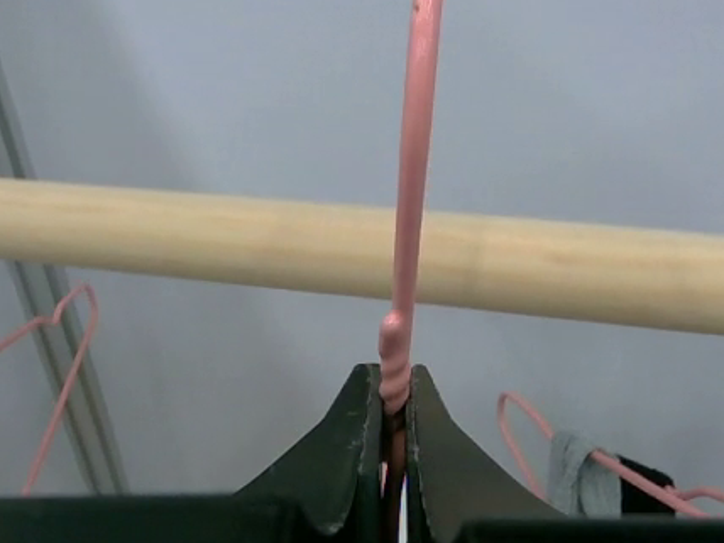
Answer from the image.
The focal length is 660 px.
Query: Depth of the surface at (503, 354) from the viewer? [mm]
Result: 504 millimeters
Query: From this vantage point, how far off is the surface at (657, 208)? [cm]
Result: 41.5 centimeters
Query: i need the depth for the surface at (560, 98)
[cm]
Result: 40.1 centimeters
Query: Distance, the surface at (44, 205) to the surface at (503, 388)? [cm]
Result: 38.9 centimeters
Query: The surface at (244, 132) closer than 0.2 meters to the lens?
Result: no
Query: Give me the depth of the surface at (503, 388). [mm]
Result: 520 millimeters
